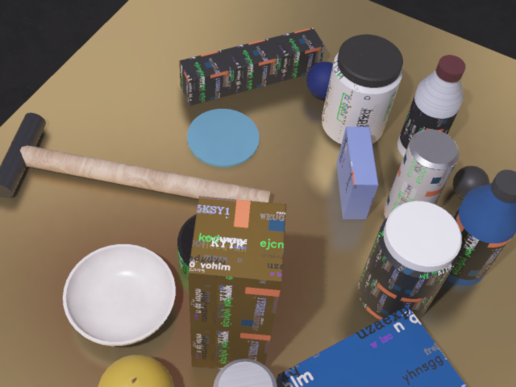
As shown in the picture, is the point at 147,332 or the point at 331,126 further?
the point at 331,126

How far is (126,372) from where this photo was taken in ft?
2.110

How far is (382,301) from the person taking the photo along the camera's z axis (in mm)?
722

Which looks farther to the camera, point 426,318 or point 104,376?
point 426,318

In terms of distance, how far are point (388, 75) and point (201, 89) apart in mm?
244

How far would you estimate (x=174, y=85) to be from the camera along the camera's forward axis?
93.3 cm

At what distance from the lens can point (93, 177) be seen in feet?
2.713

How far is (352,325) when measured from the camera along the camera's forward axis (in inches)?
29.74

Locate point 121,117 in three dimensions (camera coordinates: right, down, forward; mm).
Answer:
(-175, -98, 896)

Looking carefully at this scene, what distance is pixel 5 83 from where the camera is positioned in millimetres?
1985

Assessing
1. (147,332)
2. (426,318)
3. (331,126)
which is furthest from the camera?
(331,126)

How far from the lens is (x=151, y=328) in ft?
2.370

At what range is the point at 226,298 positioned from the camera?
1.901 feet

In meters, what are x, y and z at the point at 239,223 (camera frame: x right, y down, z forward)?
(-0.015, 0.025, 0.573)

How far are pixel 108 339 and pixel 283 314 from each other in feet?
0.611

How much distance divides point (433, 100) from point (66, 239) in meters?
0.446

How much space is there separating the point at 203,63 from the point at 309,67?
0.492 feet
